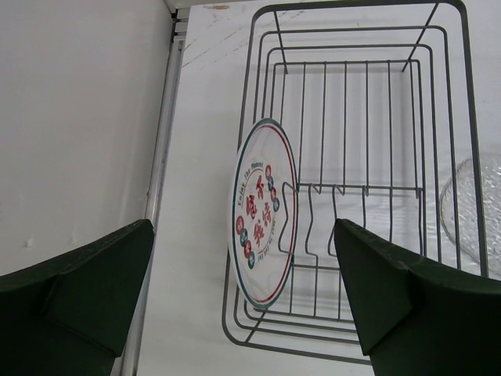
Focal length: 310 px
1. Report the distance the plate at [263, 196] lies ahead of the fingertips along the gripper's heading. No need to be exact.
It's 13cm.
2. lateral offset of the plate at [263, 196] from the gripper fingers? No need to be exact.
Approximately 2cm right.
